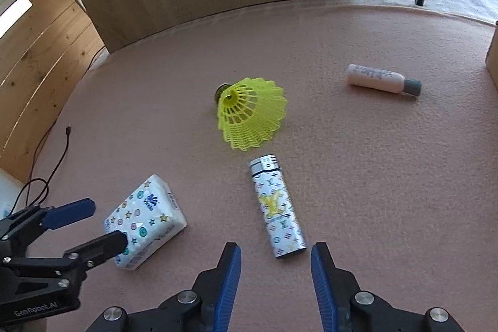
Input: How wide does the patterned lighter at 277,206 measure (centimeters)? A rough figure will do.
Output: 2
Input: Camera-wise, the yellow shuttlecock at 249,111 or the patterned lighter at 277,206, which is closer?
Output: patterned lighter
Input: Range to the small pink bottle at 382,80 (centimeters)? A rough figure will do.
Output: 20
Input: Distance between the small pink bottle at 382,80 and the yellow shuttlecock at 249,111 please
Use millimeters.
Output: 126
